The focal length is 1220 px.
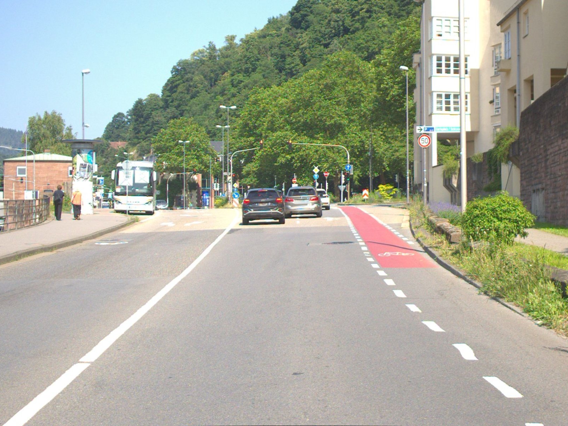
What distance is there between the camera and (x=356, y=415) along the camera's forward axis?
840cm

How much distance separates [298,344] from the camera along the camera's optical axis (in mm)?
12187

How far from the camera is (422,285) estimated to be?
757 inches

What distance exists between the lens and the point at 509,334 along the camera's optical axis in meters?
13.1

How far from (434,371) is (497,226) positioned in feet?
44.2

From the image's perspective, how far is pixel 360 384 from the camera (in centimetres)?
972

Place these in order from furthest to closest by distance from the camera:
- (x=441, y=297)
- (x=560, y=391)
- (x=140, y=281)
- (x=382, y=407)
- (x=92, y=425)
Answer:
(x=140, y=281)
(x=441, y=297)
(x=560, y=391)
(x=382, y=407)
(x=92, y=425)

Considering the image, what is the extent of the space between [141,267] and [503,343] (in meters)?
13.2

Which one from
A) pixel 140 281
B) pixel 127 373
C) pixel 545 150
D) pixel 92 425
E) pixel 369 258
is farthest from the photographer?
pixel 545 150

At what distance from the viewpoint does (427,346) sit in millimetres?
12163

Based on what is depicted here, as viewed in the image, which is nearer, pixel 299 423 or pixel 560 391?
pixel 299 423

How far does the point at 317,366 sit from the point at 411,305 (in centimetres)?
575

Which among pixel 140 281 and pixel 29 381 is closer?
pixel 29 381

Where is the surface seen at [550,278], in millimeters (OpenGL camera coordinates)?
(3426, -834, -15626)

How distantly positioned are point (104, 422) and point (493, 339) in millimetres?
5916

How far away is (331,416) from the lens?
828 cm

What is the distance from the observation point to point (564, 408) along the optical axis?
8.78 meters

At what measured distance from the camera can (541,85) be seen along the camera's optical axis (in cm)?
5500

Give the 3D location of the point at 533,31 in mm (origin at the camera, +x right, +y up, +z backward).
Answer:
(11369, 8213, -55389)

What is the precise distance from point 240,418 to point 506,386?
2.55 meters

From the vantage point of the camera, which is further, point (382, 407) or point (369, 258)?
point (369, 258)

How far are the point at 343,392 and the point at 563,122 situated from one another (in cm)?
2776

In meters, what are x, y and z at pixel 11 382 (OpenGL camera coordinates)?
(-2.15, -1.33, -9.63)
